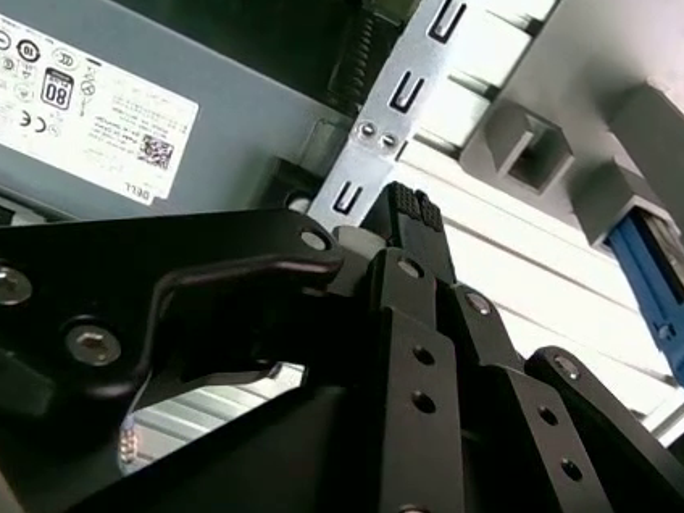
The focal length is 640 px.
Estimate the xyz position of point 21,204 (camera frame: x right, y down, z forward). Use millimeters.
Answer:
(-110, -18, 223)

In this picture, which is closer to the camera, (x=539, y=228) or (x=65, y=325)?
(x=65, y=325)

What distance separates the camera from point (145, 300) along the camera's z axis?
83 millimetres

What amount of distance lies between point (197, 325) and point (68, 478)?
33mm

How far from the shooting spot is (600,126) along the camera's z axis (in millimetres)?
349

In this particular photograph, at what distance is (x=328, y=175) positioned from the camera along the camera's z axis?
0.639 feet

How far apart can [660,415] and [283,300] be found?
17.82 inches

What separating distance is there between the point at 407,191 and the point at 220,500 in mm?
108

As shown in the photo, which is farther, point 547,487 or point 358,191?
point 358,191

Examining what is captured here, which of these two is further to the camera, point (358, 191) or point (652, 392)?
point (652, 392)

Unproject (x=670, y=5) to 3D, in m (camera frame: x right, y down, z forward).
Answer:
(0.164, -0.126, 0.313)

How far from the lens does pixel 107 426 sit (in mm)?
72

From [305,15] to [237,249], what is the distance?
0.19 meters

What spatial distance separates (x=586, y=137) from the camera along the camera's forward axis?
354 millimetres

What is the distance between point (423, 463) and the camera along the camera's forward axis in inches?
2.87

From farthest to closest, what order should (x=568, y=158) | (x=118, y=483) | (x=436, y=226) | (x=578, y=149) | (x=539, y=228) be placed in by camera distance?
(x=539, y=228) → (x=578, y=149) → (x=568, y=158) → (x=436, y=226) → (x=118, y=483)

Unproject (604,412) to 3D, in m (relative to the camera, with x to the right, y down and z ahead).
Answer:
(0.045, 0.027, 0.107)

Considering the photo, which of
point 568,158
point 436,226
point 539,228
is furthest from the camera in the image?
point 539,228

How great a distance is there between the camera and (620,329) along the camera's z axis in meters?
0.43

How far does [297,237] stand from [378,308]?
0.02 meters

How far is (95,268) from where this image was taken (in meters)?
0.08

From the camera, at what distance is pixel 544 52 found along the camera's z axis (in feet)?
1.09
